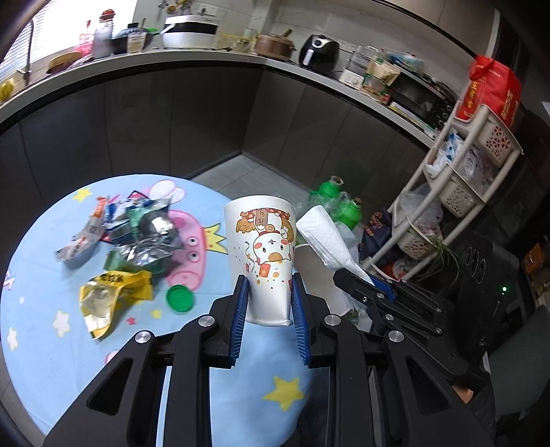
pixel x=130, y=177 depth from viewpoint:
37 cm
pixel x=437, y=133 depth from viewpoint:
86 cm
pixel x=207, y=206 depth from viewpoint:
38 cm
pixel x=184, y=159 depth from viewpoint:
110 cm
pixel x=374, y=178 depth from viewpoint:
117 cm
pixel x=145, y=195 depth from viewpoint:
35 cm
